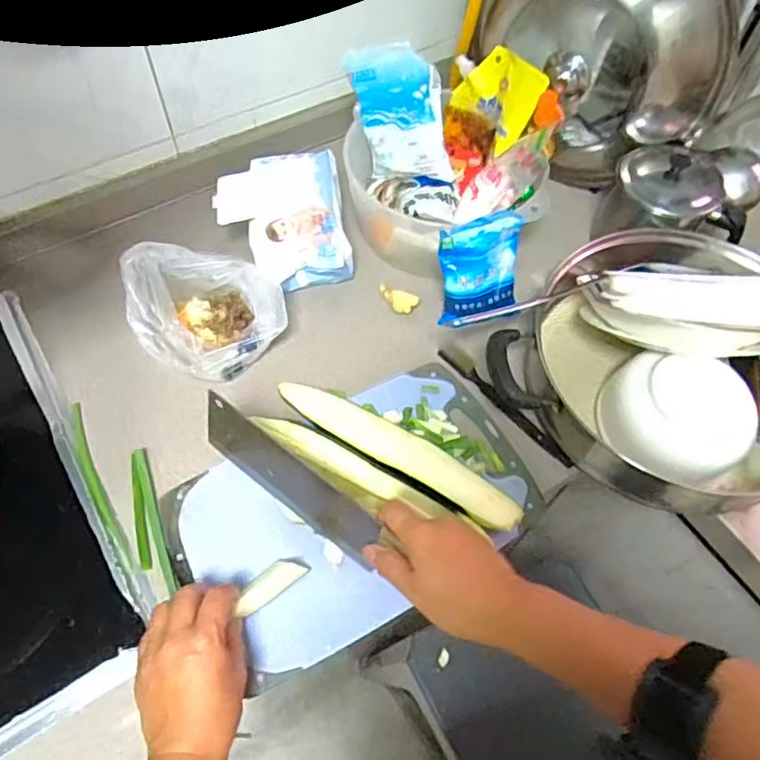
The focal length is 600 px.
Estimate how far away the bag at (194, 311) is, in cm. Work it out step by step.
Endpoints: (125, 311), (287, 311)
True span ≈ 17.6 cm
Span in pixels = 287 - 125 = 162 px
Distance = focal length * true span / span in pixels = 600 * 17.6 / 162 = 65.2 cm
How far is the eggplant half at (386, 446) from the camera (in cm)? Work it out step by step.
Endpoints: (285, 382), (519, 522)
True span ≈ 27.5 cm
Span in pixels = sqrt((519 - 285)^2 + (522 - 382)^2) = 273 px
Distance = focal length * true span / span in pixels = 600 * 27.5 / 273 = 60.4 cm
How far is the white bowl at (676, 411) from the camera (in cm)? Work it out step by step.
Endpoints: (595, 418), (758, 418)
True span ≈ 16.6 cm
Span in pixels = 758 - 595 = 163 px
Distance = focal length * true span / span in pixels = 600 * 16.6 / 163 = 61.1 cm
